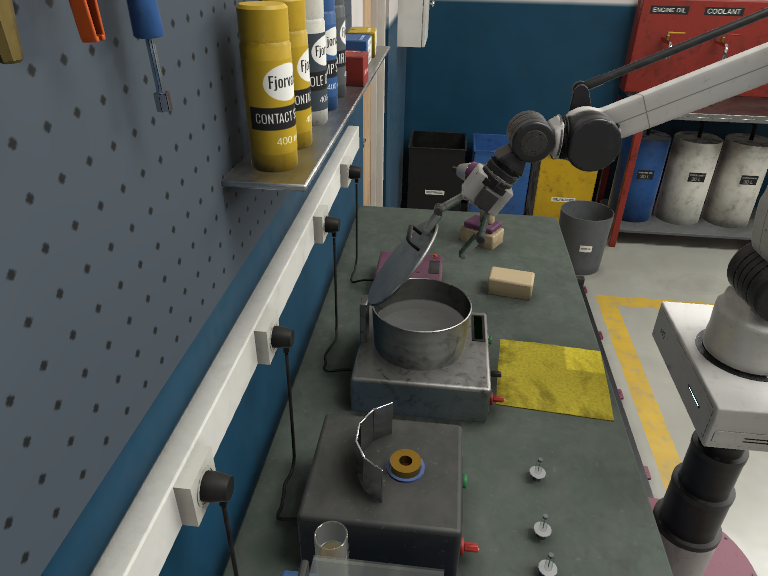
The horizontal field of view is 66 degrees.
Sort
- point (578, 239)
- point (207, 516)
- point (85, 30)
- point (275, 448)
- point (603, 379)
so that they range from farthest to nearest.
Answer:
point (578, 239) → point (603, 379) → point (275, 448) → point (207, 516) → point (85, 30)

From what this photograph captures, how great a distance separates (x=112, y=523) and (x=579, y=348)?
1111mm

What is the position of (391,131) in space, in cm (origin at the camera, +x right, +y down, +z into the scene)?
(4.1, -86.4, 328.5)

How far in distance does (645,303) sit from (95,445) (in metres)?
3.238

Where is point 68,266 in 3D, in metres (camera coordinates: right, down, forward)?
(-0.252, -0.017, 0.476)

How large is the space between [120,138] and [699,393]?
114.5 centimetres

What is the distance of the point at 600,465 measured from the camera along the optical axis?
44.06 inches

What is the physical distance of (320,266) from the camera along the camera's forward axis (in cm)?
157.3

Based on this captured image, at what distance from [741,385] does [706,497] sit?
1.305ft

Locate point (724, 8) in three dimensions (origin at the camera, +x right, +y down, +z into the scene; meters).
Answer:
(1.992, -1.635, 3.484)

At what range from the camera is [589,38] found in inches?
148.54

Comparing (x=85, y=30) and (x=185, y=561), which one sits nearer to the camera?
(x=85, y=30)

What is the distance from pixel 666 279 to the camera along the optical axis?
138.51 inches

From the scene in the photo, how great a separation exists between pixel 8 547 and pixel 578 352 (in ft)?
4.024

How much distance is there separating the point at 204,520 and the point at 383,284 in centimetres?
54.3

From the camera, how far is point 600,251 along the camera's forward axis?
3485 millimetres

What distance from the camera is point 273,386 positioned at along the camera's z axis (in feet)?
3.890

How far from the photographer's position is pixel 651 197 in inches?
151.12

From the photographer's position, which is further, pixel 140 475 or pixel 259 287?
pixel 259 287

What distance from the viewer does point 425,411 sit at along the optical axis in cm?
120.7

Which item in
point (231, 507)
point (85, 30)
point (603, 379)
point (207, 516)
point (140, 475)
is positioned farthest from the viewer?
point (603, 379)

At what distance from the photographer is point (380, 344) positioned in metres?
1.230

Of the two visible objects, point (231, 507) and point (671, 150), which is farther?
point (671, 150)
